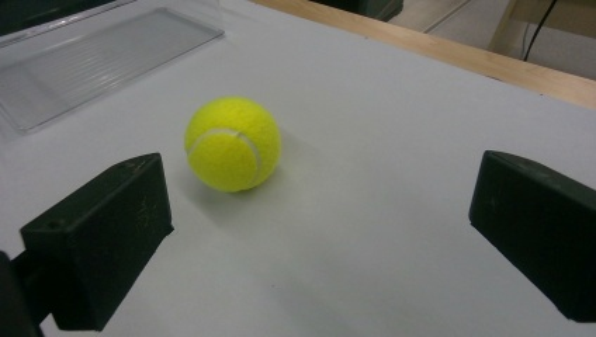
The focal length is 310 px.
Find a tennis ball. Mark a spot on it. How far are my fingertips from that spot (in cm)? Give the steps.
Where the fingertips would meet: pixel (321, 191), depth ≈ 11.2 cm
Tennis ball: pixel (232, 139), depth ≈ 18.6 cm
Ahead = object depth − fingertip depth = 18.6 − 11.2 = 7.4 cm
Right of the fingertips ≈ -4.8 cm
Down from the fingertips ≈ -2.6 cm
Distance = √(ahead² + right² + down²) = √(7.4² + (-4.8)² + (-2.6)²) = 9.2 cm
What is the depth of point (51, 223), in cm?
5.6
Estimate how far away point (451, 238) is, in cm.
20.0
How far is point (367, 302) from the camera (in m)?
0.176
